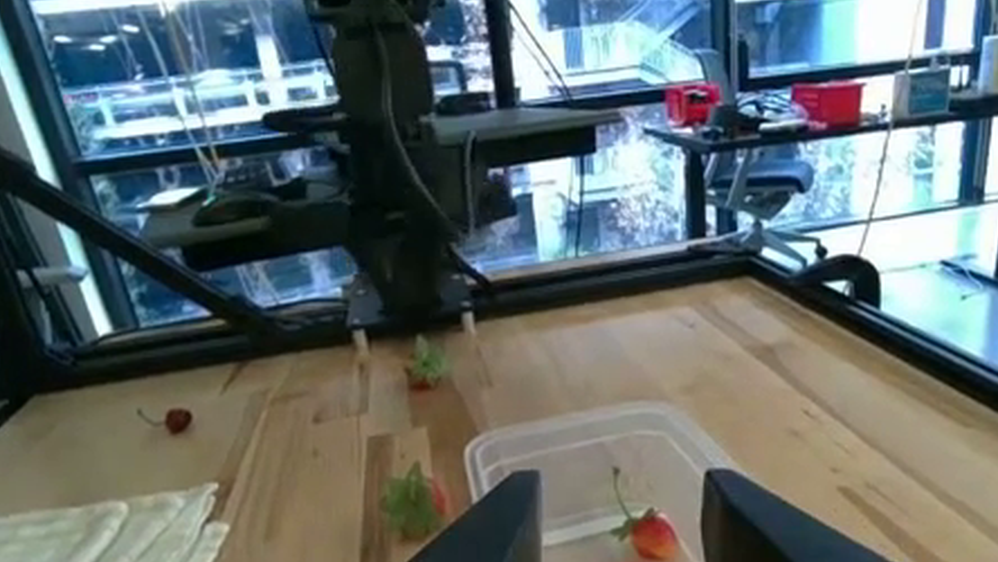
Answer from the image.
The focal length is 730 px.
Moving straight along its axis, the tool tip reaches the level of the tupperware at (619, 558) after 23.3 centimetres.
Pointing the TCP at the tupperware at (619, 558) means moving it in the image down.
